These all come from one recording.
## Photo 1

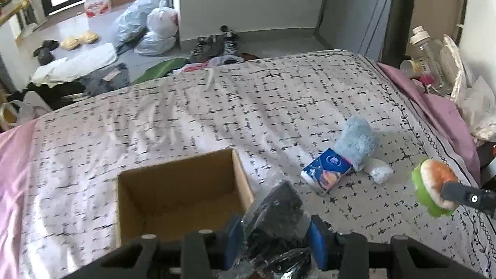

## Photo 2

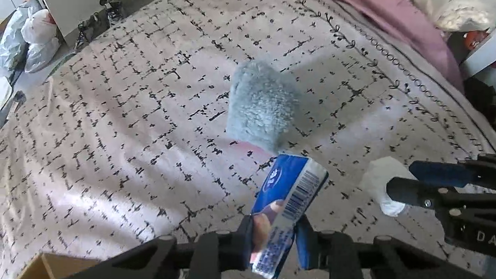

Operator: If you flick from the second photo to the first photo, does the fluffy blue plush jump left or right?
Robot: right
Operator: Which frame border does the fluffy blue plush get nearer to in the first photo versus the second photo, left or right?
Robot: right
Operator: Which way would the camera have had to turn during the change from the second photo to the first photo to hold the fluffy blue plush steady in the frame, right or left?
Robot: right
